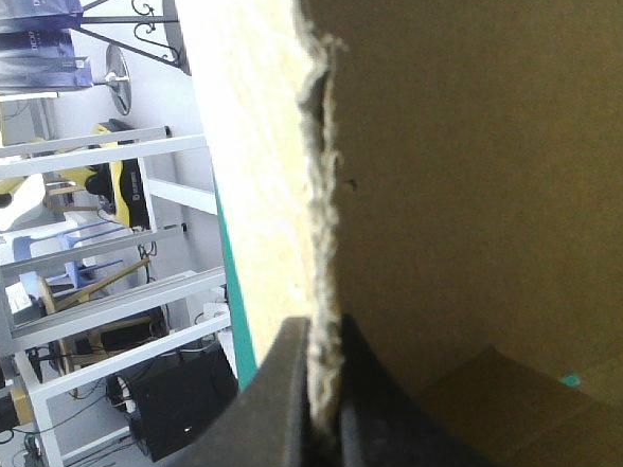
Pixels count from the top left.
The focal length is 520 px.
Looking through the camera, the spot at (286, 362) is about 9.4 cm away.
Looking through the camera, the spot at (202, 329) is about 219.0 cm away.
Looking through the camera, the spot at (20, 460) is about 202.4 cm away.
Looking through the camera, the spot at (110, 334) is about 332.2 cm away.
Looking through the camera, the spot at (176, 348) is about 226.4 cm away.
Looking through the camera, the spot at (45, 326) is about 182.8 cm away.
